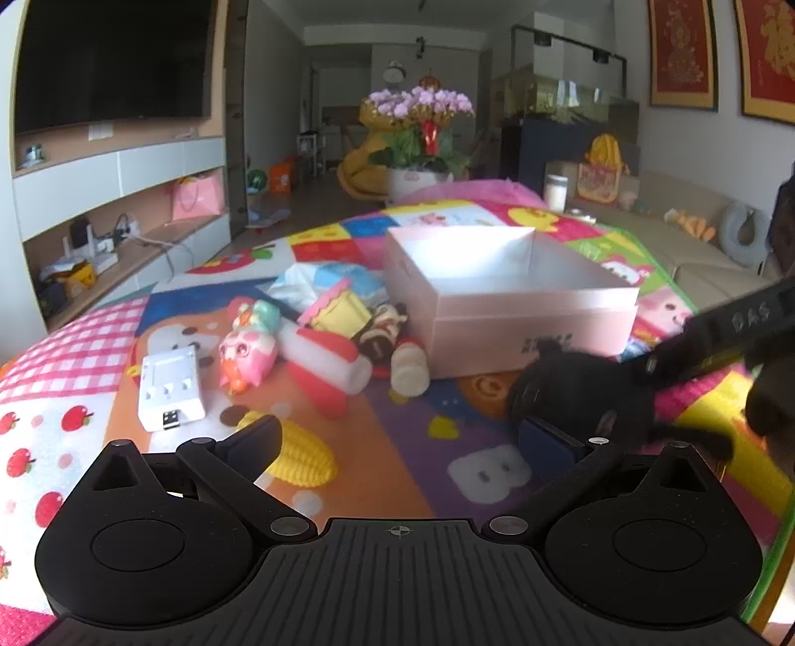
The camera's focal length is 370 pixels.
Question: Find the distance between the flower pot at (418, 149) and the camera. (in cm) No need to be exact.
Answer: approx. 125 cm

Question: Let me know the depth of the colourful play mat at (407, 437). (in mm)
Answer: approx. 223 mm

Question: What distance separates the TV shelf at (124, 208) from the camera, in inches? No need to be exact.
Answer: approx. 57 in

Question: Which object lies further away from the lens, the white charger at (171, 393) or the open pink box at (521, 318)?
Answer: the open pink box

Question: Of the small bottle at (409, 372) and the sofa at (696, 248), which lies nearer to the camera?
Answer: the small bottle

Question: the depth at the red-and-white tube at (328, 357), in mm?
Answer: approx. 245 mm

